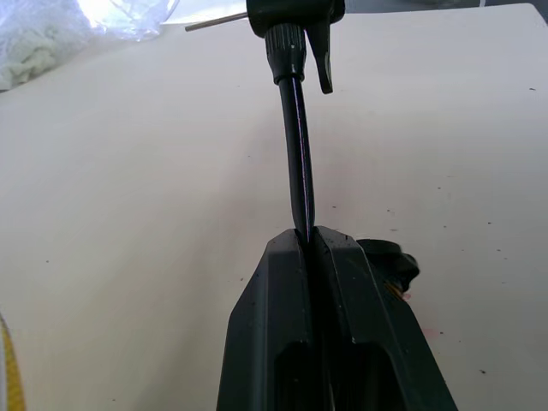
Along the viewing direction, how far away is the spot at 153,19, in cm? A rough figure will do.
55 cm.
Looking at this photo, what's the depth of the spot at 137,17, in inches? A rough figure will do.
22 in.
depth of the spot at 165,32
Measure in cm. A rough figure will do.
55 cm.
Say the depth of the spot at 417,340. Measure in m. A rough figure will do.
0.06 m.
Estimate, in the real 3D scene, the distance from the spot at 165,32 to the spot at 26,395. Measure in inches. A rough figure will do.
22 in.
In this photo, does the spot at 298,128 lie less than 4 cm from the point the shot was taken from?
No.
